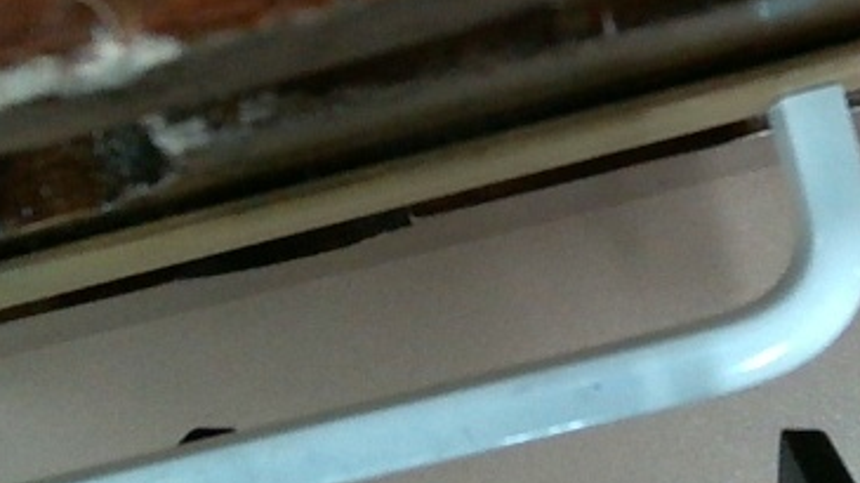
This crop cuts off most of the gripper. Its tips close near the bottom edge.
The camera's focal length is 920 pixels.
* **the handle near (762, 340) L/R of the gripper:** right
